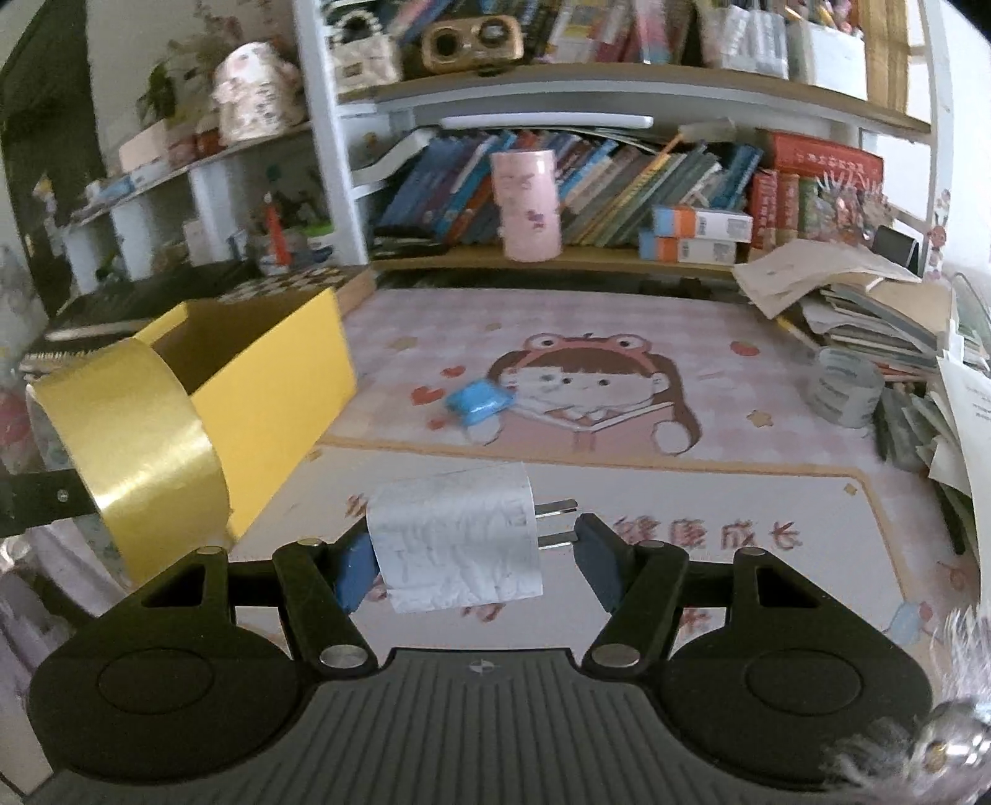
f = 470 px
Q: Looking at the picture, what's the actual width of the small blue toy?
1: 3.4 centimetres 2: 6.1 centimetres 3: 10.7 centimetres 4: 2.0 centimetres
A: 1
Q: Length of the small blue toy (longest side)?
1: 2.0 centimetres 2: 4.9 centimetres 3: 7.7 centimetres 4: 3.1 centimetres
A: 2
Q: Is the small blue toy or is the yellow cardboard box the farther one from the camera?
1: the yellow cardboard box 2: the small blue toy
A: 2
